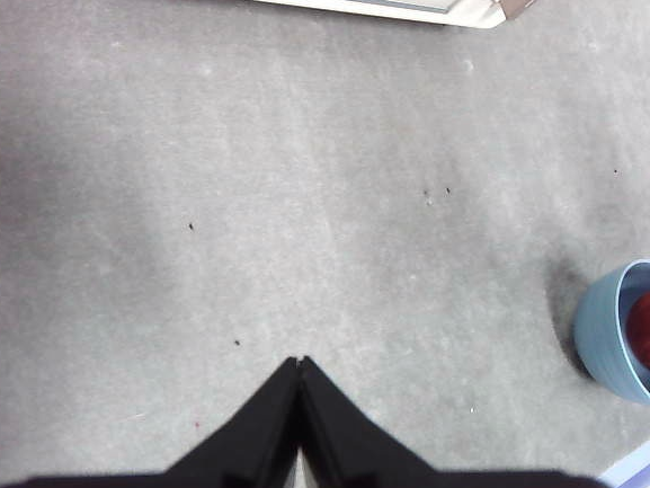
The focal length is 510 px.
**Question:** Check: the blue bowl at (608, 300) lies to the left of the end effector?
**Answer:** nope

**Question:** How far forward is the blue bowl at (608, 300), measured from the fingertips along where the gripper points, in metres? Leave out the unit.
**Answer:** 0.256

